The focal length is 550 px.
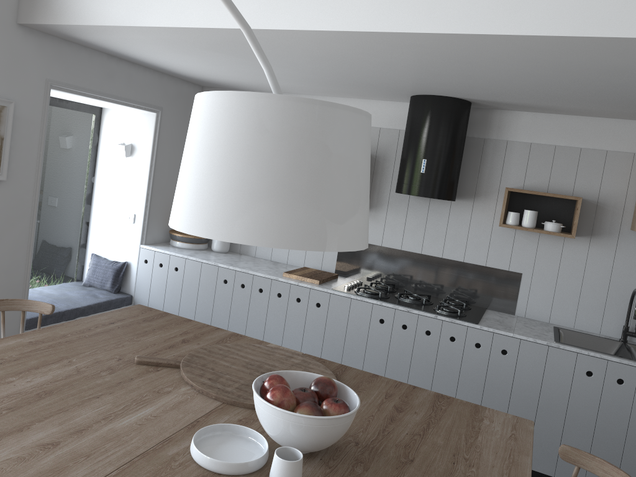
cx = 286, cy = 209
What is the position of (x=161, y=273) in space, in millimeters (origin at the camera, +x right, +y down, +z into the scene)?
(-1003, 518, 4405)

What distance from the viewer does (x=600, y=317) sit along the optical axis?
3588 millimetres

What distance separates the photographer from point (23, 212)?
3436 millimetres

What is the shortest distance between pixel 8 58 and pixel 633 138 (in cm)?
387

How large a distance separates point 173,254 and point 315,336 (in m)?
1.33

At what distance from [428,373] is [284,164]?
2.87 metres

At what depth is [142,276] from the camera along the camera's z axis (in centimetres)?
448

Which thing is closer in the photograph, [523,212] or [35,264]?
[523,212]

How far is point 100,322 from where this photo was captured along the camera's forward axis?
2.44 meters

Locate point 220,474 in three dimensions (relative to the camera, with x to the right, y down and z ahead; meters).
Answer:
(-0.17, 0.68, 1.40)

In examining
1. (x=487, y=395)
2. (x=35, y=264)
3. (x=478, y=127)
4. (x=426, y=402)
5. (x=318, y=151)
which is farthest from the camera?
(x=35, y=264)

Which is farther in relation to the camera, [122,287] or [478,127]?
[122,287]

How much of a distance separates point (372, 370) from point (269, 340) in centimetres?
78

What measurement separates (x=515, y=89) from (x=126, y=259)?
3201 millimetres

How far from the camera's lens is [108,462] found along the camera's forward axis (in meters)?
1.39

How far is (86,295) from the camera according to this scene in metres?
4.27

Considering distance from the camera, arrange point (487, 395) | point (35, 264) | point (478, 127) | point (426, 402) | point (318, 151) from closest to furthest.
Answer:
point (318, 151) → point (426, 402) → point (487, 395) → point (478, 127) → point (35, 264)

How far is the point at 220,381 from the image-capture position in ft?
6.35

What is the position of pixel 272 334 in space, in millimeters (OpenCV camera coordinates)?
(-94, 909, 3978)

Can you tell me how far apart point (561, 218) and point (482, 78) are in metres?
1.36

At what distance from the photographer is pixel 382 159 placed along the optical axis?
420 centimetres

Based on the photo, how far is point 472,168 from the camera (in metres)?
3.92

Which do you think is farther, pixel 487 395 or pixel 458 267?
pixel 458 267
